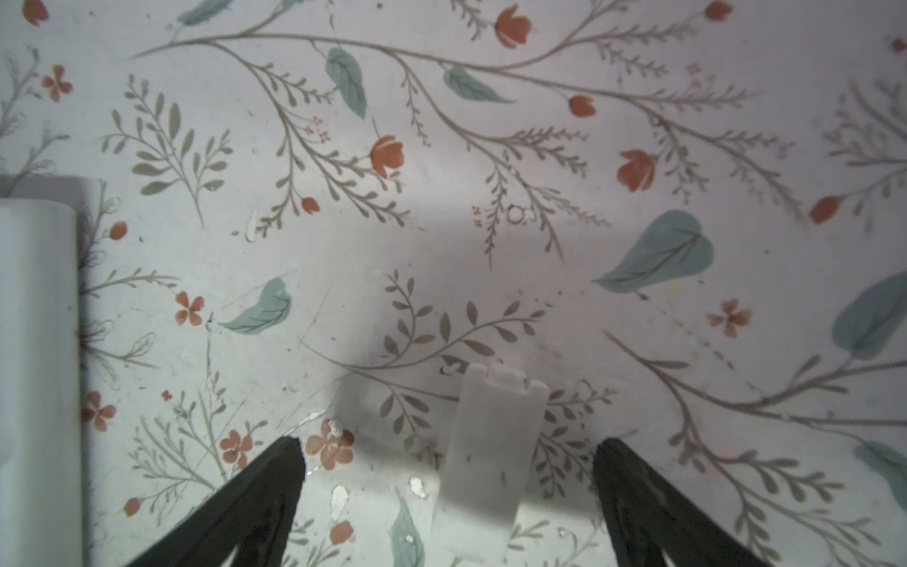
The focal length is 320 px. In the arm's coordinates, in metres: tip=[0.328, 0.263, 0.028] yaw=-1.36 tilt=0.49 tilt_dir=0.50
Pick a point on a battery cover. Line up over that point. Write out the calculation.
Battery cover: pixel (490, 451)
Where the gripper would land: (451, 437)
Gap right in the image ≈ 0.013 m
Gap up in the image ≈ -0.004 m
Image right, in the arm's axes = (cos(yaw), sin(yaw)) = (cos(-1.36), sin(-1.36)) = (0.209, -0.978)
Image up, in the arm's axes = (-sin(yaw), cos(yaw)) = (0.978, 0.209)
Move = gap right × image right + gap up × image up = 0.013 × (0.209, -0.978) + (-0.004) × (0.978, 0.209) = (-0.001, -0.014) m
Target = tip + move = (0.328, 0.263) + (-0.001, -0.014) = (0.327, 0.249) m
Distance to move = √((-0.001)² + (-0.014)²) = 0.014 m
Lined up before the move (within 0.02 m)? 0.014 < 0.02, so yes
